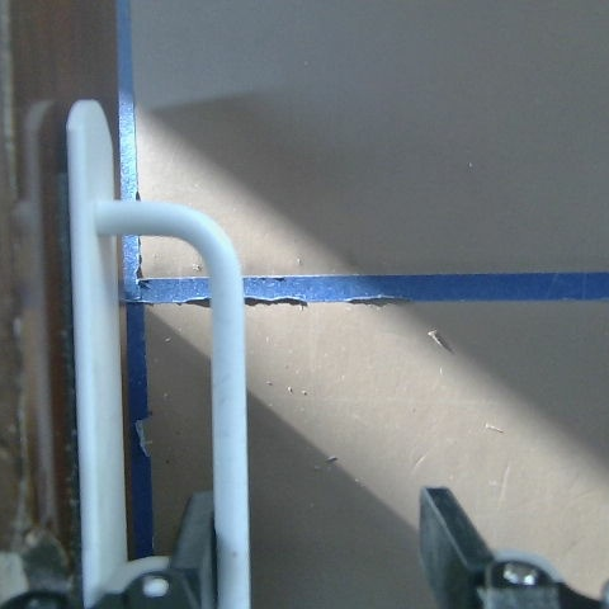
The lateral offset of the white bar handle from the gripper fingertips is 0.051 metres left.
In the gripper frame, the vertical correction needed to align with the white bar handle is 0.081 metres up.
